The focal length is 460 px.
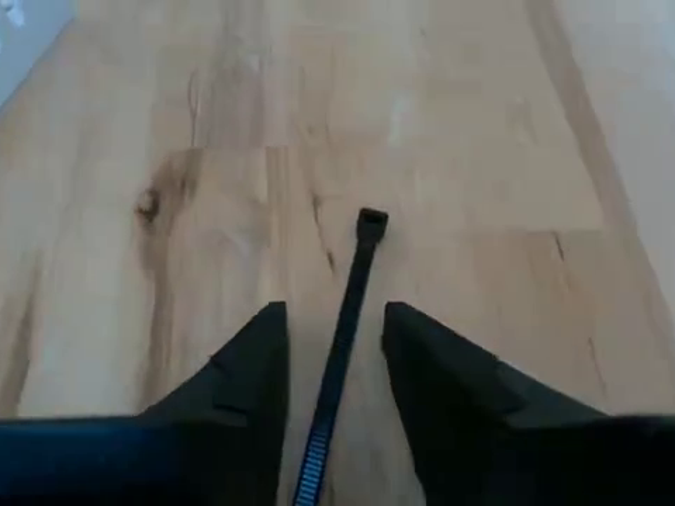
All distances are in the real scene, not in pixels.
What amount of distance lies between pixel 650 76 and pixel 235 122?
12.8cm

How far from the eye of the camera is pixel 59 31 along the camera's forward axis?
0.480 feet

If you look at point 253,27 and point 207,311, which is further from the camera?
point 253,27

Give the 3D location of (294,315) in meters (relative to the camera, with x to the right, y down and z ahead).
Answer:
(-0.011, 0.015, 0.112)

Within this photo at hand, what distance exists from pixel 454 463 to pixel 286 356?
0.118ft

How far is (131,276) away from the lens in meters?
0.117

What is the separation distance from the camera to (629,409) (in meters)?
0.103

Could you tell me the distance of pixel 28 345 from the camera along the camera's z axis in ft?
0.353

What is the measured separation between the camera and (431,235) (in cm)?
12.1

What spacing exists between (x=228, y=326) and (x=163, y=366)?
18 millimetres

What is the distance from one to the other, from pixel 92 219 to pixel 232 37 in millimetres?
77

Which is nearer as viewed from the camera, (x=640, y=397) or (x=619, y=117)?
(x=640, y=397)

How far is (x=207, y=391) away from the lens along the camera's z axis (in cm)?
6.3

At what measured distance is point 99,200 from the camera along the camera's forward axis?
0.411ft

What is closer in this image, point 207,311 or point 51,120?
point 207,311

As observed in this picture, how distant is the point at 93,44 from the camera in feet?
0.476

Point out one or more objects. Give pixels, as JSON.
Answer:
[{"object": "black zip tie", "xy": [341, 338]}]

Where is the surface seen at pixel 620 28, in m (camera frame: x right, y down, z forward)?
(0.093, -0.074, 0.157)
